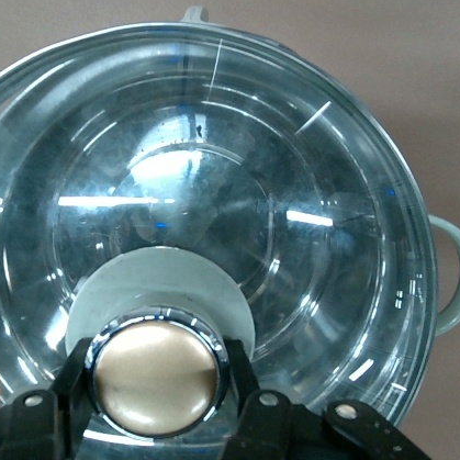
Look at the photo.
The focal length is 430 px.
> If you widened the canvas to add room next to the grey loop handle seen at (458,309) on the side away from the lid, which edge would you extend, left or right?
right
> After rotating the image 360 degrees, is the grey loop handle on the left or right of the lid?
right
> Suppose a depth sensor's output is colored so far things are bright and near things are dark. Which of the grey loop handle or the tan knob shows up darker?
the tan knob
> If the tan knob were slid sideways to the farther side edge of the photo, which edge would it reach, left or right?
right
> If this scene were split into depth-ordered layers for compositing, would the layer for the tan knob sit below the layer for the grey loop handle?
no
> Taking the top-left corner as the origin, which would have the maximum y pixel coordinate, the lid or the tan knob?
the tan knob
